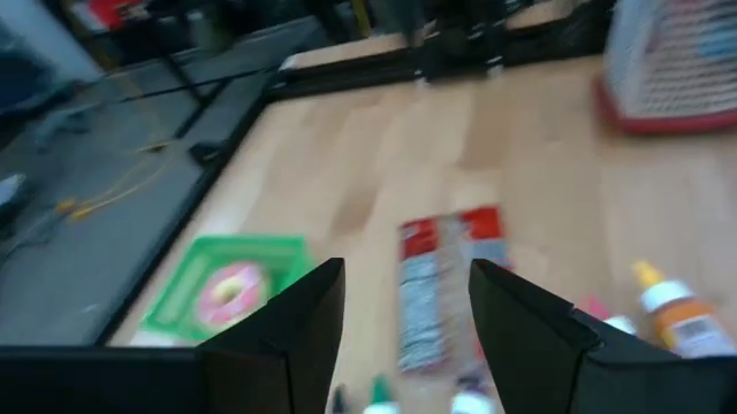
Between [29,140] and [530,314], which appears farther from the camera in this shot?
[29,140]

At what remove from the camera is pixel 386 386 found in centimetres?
29.4

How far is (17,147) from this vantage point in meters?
3.745

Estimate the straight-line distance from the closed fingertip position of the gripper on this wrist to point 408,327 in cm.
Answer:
22.6

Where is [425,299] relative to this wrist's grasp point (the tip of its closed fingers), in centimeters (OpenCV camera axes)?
(3.7, 6.0, 22.1)

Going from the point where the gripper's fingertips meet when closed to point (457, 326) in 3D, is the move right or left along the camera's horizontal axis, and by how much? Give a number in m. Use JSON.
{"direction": "right", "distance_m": 0.060}

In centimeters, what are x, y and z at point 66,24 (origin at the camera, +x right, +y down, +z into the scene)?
(-315.3, -192.3, 380.8)

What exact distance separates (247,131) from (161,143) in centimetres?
260.0

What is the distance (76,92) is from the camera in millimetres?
3909

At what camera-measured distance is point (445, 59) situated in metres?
0.558

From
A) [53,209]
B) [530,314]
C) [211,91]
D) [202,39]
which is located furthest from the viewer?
[202,39]

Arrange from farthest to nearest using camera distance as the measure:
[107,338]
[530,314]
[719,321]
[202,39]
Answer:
[202,39]
[107,338]
[719,321]
[530,314]

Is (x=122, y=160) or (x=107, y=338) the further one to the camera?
(x=122, y=160)

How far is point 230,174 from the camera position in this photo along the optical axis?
597 millimetres

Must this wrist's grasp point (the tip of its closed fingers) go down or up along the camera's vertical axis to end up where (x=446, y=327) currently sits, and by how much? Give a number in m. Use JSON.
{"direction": "down", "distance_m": 0.076}

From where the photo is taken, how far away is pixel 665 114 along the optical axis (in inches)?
14.26

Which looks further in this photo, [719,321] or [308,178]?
[308,178]

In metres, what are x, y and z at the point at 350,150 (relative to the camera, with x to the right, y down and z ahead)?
(-0.030, -0.087, 0.535)

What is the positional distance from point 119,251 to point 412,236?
226.1cm

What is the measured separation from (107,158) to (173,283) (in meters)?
3.271

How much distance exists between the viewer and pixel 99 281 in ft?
6.459

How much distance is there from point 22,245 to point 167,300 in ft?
9.972

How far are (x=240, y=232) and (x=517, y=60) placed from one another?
45.5 cm

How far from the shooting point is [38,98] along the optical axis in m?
3.575

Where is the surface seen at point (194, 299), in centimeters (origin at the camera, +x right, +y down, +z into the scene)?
(-19.2, 9.6, 40.0)

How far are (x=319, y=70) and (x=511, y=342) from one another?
701 mm

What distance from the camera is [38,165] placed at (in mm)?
3359
